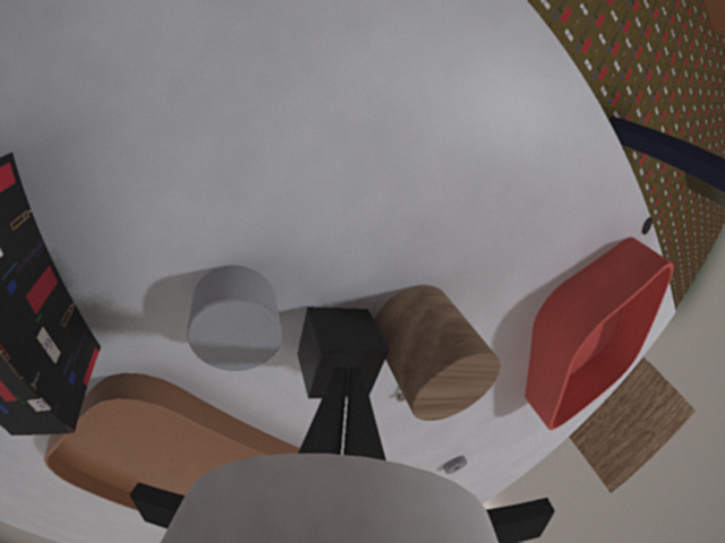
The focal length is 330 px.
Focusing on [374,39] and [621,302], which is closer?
[374,39]

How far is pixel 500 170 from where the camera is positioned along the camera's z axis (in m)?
0.16

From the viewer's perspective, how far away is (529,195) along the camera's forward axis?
177 millimetres

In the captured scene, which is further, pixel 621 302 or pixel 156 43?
pixel 621 302

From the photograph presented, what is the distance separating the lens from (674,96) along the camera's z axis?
3.507 ft

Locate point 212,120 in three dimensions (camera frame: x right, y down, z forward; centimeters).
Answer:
(-5.7, -5.8, 11.0)

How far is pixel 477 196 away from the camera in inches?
6.54

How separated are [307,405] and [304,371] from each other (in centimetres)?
6.1

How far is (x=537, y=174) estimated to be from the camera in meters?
0.17

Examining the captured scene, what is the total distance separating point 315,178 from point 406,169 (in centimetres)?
4.1

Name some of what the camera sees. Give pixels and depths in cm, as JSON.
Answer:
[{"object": "gear", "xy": [454, 465], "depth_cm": 35.5}, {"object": "cylinder", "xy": [435, 353], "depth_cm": 14.5}, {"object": "coin", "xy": [647, 225], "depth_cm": 24.3}, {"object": "cube", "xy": [339, 346], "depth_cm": 14.8}, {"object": "tray", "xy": [150, 439], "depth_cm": 18.5}]

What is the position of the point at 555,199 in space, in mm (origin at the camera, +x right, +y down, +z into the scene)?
(123, -46, 186)

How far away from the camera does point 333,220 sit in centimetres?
14.9

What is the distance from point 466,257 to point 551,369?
0.15m

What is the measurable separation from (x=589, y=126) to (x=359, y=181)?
0.15 m

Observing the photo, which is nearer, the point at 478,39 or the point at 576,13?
the point at 478,39

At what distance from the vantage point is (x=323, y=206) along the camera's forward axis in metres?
0.14

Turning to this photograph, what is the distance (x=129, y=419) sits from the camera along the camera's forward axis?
0.17m
